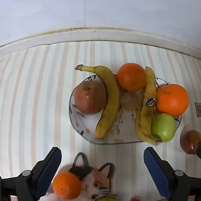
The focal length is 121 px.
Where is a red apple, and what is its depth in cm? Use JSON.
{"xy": [90, 97], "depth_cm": 21.4}
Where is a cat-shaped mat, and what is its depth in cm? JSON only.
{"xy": [93, 178], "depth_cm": 24.9}
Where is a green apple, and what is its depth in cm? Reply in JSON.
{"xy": [163, 127], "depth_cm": 21.2}
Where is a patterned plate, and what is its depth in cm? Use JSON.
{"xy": [72, 123], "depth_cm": 24.4}
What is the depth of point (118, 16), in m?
0.250
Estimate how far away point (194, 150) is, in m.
0.228
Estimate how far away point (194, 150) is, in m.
0.229
